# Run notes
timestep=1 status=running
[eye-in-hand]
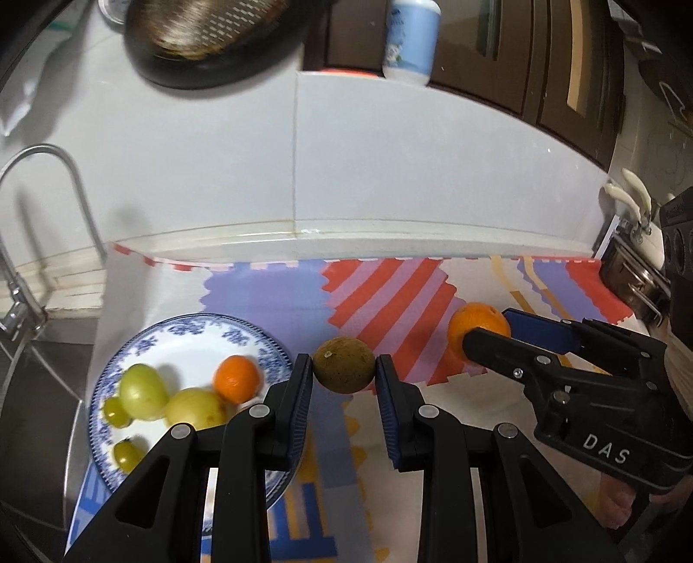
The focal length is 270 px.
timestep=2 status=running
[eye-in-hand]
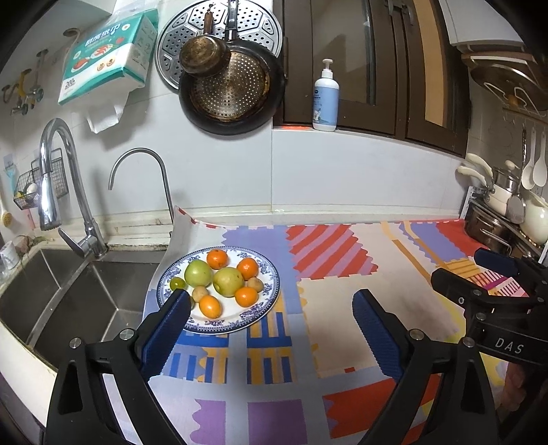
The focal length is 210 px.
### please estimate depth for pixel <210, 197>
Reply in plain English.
Close to 0.508 m.

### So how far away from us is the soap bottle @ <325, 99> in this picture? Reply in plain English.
0.407 m from the camera.

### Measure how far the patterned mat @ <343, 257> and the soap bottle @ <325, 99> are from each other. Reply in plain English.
The distance is about 0.365 m.

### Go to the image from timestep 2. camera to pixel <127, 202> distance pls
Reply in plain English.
About 0.491 m from the camera.

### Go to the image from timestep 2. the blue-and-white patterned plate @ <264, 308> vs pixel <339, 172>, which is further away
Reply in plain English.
I think pixel <339, 172>.

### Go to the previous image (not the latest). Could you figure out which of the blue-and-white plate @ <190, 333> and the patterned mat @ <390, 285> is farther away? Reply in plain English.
The patterned mat is more distant.

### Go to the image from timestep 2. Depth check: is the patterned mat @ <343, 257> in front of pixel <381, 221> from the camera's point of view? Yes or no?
Yes.

